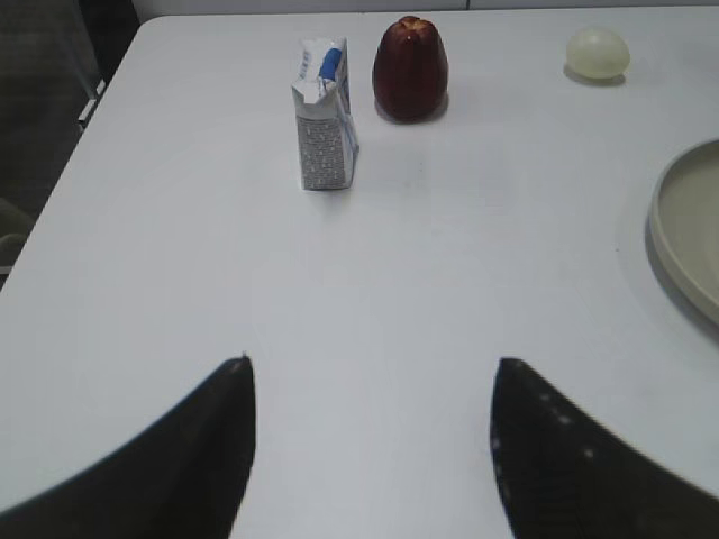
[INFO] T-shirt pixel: No T-shirt in this image
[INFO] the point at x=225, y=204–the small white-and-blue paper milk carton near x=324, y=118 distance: 11.0 cm
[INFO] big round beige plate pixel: x=688, y=230
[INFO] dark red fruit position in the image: x=410, y=70
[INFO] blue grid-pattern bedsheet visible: No
